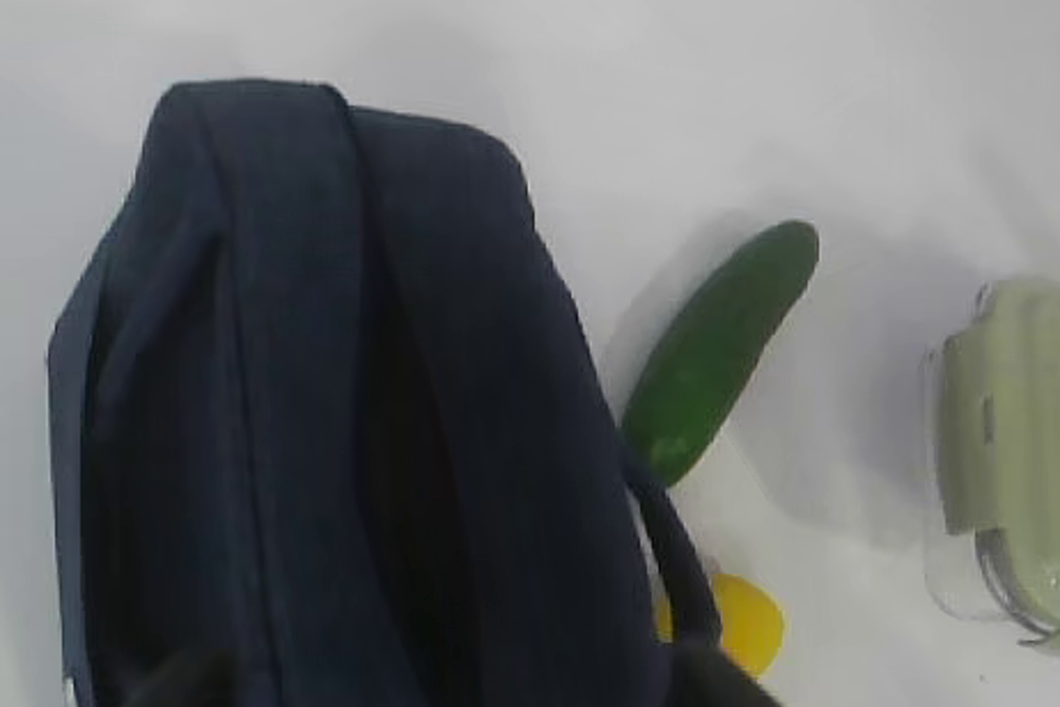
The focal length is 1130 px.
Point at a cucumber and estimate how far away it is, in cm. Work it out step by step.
Location: (707, 354)
Opposite edges: (676, 317), (756, 366)
Size in the image = sqrt((756 - 676)^2 + (366 - 317)^2) = 94 px
Real size ≈ 4.1 cm
Depth = focal length * real size / size in the image = 1130 * 4.1 / 94 = 49.3 cm
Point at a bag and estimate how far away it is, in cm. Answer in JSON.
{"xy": [340, 464], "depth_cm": 24.4}
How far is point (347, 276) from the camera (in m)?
0.262
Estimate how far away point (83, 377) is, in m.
0.311
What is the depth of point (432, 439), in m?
0.261
